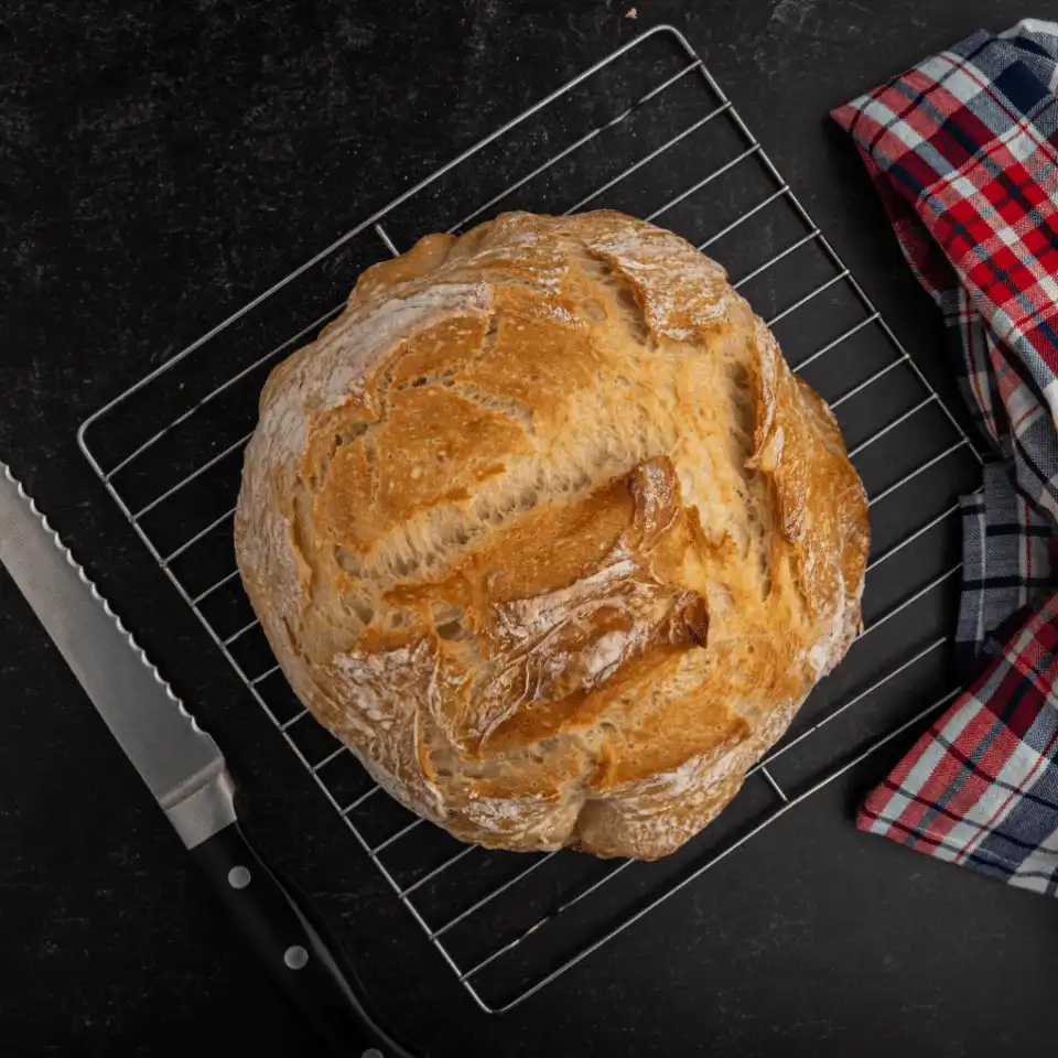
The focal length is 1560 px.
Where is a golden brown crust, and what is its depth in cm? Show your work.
Pixel: (553, 535)
Opposite edges: (425, 239), (686, 839)
Size in pixels = √((686 - 425)² + (839 - 239)²) = 654 px
Physical size ≈ 24.5 cm
Distance = focal length × physical size / size in pixels = 1560 × 24.5 / 654 = 58.4 cm
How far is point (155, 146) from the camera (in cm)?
70.9
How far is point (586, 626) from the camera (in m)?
0.571
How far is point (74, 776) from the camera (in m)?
0.716
